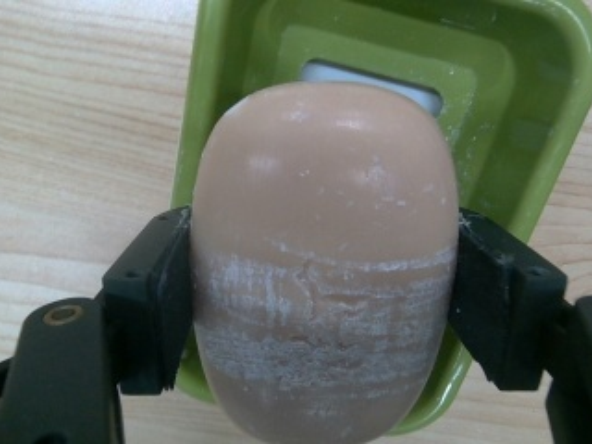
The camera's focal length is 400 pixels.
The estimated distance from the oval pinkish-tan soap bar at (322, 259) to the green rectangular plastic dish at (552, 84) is seventy-two millimetres.
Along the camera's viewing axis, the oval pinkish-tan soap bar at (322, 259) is seventy-two millimetres out.
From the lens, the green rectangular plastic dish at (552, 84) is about ninety-five millimetres away.
